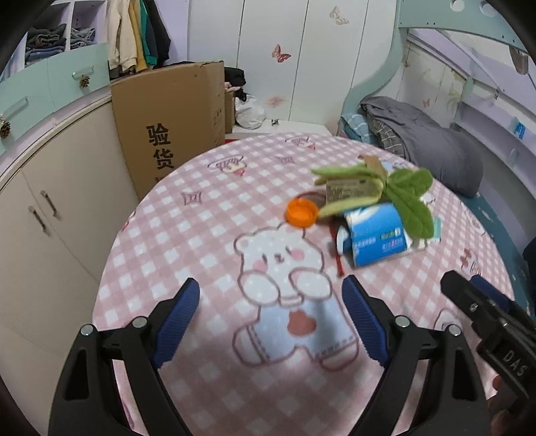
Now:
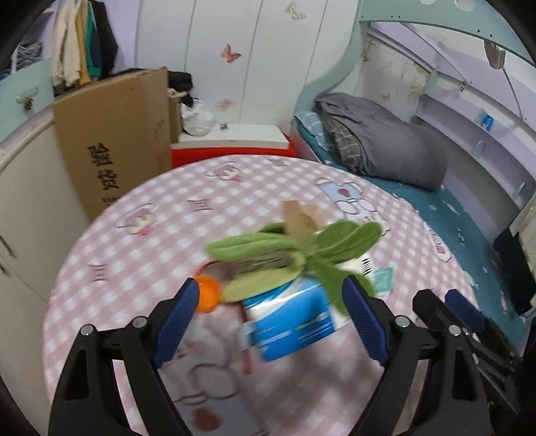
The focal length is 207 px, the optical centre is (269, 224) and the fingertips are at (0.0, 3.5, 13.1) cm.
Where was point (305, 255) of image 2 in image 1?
[384, 181]
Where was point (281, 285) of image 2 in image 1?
[367, 204]
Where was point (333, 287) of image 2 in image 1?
[404, 210]
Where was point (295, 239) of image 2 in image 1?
[376, 171]
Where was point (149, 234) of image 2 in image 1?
[243, 174]
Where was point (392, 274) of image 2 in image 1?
[440, 226]
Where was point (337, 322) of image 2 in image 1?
[407, 243]
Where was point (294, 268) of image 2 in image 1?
[375, 192]
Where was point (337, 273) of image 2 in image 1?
[406, 197]
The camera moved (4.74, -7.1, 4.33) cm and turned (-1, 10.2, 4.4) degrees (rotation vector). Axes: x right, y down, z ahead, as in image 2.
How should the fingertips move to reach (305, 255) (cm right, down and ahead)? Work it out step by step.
In image 1: (384, 181)
Lens distortion: too large to triangulate
Depth ~ 14.2 cm
Right of the camera = (x - centre x) * depth / focal length = (305 - 269) * 14.2 / 207 = 2.5 cm
Down from the camera = (y - centre y) * depth / focal length = (255 - 224) * 14.2 / 207 = 2.1 cm
Offset = (right, down, depth) - fingertips = (2.5, 2.1, 14.2) - (0.0, 3.5, 13.1) = (2.5, -1.4, 1.1) cm
Between the fingers? maybe
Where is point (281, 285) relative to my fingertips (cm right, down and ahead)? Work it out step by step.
In image 1: (367, 204)
Lens distortion: small
Without the rotation = (367, 204) rotated by (1, -10.2, -4.4) degrees = (323, 196)
Parallax in y = 196 - 285 = -89 px
Pixels from centre = 196 - 224 = -28 px
Depth = (focal length * move down - pixels from centre * move ahead) / parallax = (207 * (-7.1) - (-28) * 4.33) / (-89) = (-1469.7 - (-121.24)) / (-89) = -1348.46 / (-89) = 15.2 cm
Right of the camera ~ 0.9 cm
Down from the camera ~ 4.7 cm
Offset = (right, down, depth) - fingertips = (0.9, 4.7, 15.2) - (0.0, 3.5, 13.1) = (0.9, 1.2, 2.1) cm
Between the fingers? no
